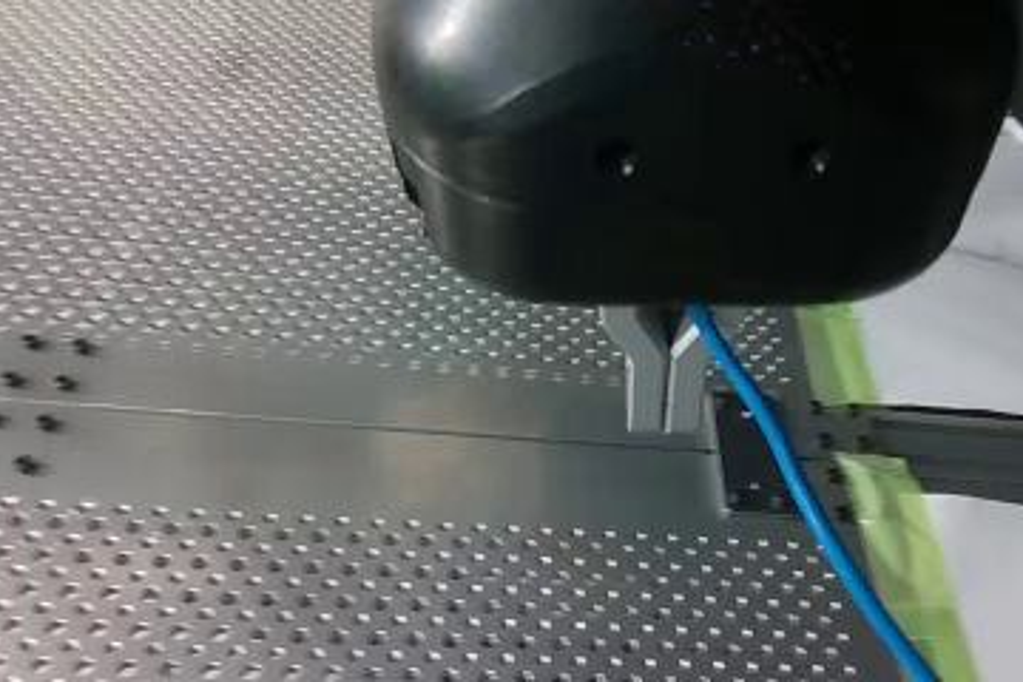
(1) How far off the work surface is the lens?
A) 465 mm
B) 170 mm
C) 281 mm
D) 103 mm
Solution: A) 465 mm
